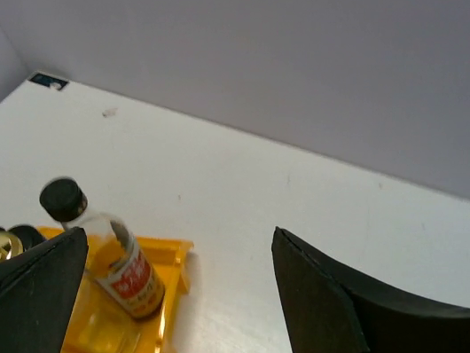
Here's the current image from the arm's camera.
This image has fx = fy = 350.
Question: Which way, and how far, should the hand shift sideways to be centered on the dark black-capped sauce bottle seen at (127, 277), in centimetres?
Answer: Measured left/right from the fingertips, the dark black-capped sauce bottle seen at (127, 277) sits 6.0 centimetres left.

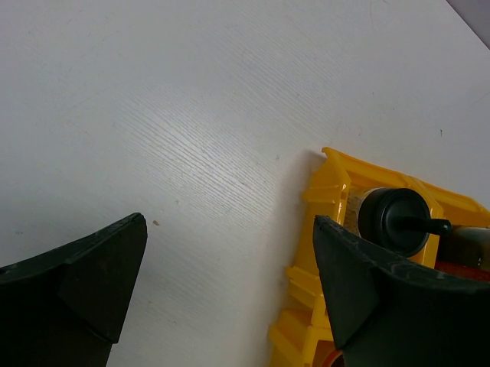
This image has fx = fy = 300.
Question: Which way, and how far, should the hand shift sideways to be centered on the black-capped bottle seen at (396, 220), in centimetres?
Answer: Measured left/right from the fingertips, the black-capped bottle seen at (396, 220) sits 14.1 centimetres right.

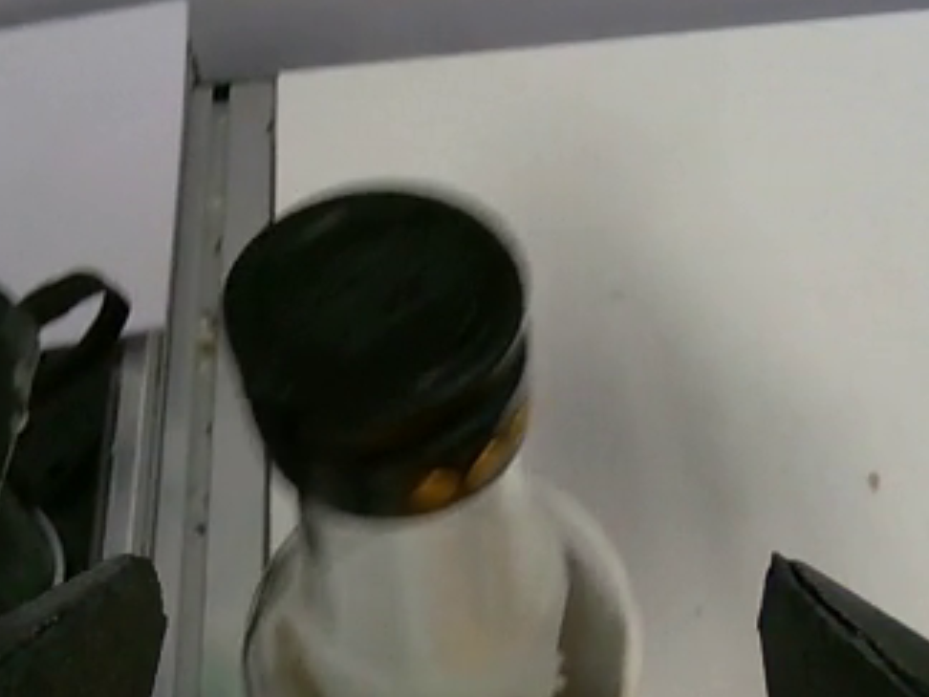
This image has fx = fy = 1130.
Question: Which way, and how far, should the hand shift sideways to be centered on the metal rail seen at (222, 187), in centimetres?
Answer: Measured left/right from the fingertips, the metal rail seen at (222, 187) sits 12.0 centimetres left.

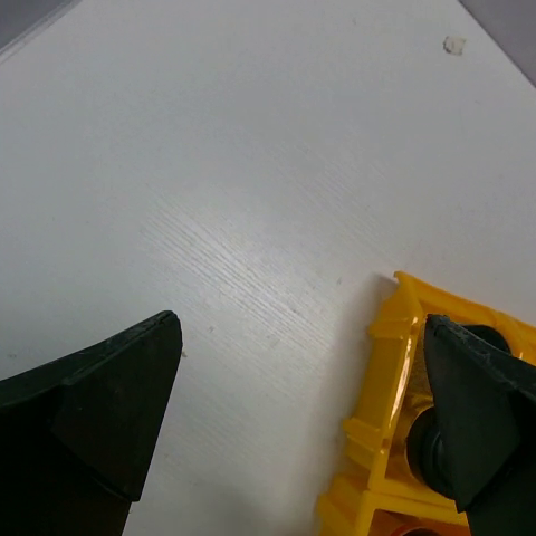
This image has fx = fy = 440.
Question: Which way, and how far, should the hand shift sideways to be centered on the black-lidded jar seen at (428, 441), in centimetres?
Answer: Measured left/right from the fingertips, the black-lidded jar seen at (428, 441) sits 8.3 centimetres right.

